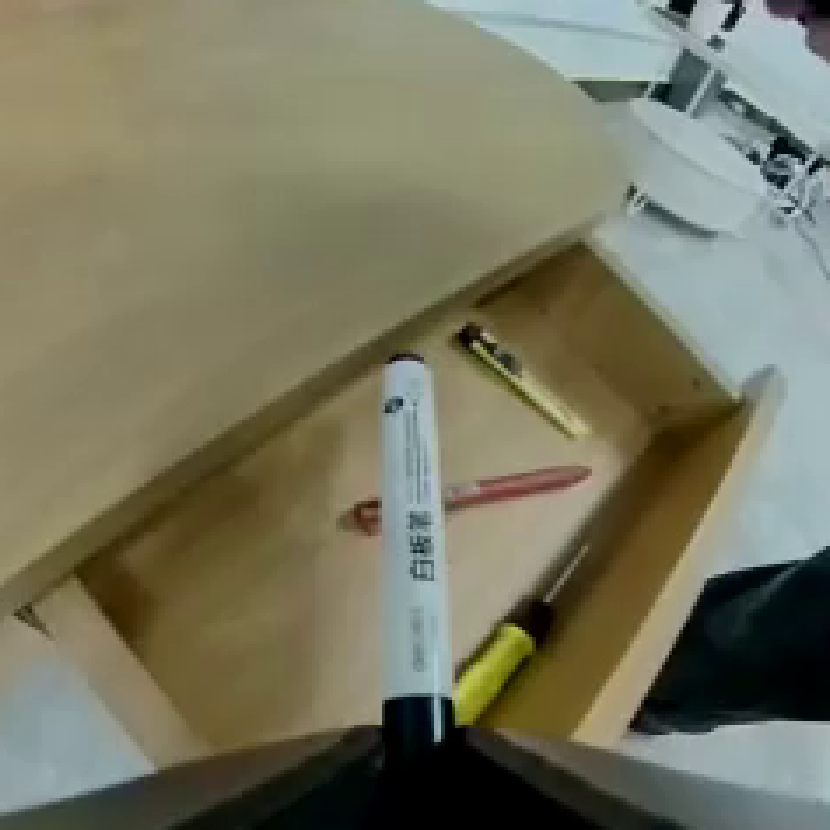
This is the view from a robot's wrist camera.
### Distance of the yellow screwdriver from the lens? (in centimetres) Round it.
Close to 24cm.

